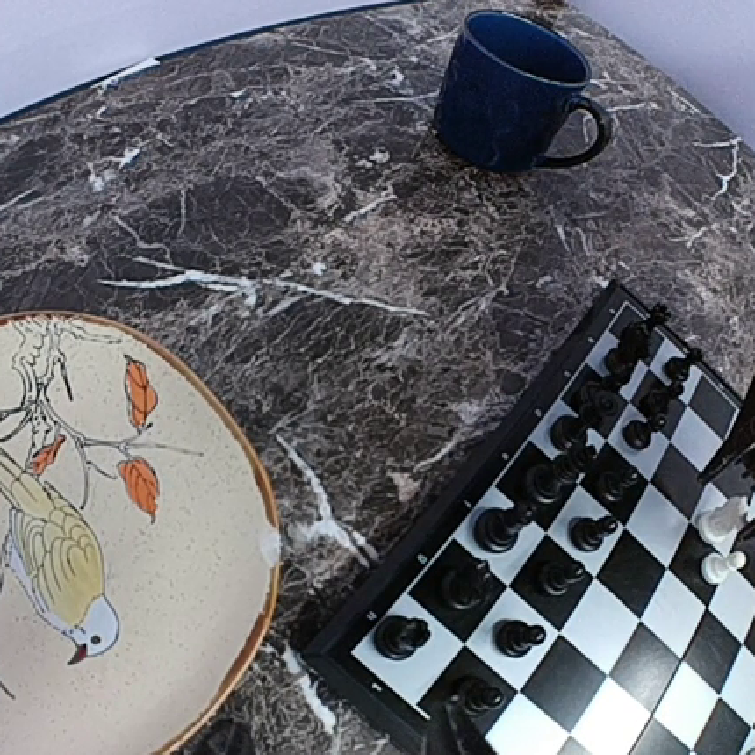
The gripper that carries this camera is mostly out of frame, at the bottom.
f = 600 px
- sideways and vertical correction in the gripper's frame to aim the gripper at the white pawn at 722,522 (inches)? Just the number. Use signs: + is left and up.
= (-7.6, -2.5)
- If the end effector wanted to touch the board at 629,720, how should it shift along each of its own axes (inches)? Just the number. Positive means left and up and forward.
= (-5.1, -4.8, 3.4)
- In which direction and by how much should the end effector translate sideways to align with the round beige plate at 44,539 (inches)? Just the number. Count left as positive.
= 4.6
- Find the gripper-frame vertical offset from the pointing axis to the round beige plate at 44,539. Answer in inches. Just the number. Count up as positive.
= -1.9
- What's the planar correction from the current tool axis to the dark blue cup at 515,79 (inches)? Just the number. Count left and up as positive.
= (-4.2, 5.8)
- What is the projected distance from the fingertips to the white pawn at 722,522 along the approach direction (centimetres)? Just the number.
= 15.0
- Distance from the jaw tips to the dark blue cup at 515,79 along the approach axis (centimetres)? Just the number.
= 29.8
